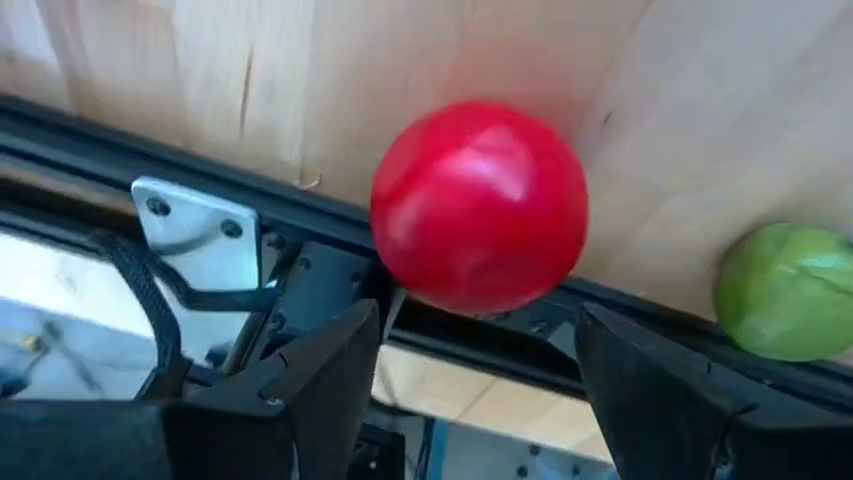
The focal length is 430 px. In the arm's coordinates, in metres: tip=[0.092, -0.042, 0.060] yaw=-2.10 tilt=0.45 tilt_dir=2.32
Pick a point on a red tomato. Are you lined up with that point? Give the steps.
Red tomato: at (477, 195)
Where the gripper would land: (474, 273)
Gap right in the picture: about -0.001 m
Gap up in the picture: about 0.020 m
Picture right, in the arm's axes = (cos(yaw), sin(yaw)) = (cos(-2.10), sin(-2.10)) = (-0.505, -0.863)
Picture up, in the arm's axes = (-sin(yaw), cos(yaw)) = (0.863, -0.505)
Move = gap right * picture right + gap up * picture up = -0.001 * (-0.505, -0.863) + 0.020 * (0.863, -0.505) = (0.018, -0.009) m
Goal = tip + move = (0.092, -0.042) + (0.018, -0.009) = (0.110, -0.051) m
Distance to move = sqrt(0.018^2 + (-0.009)^2) = 0.02012 m
Lined up (within 0.02 m)? 0.02012 >= 0.02, so no
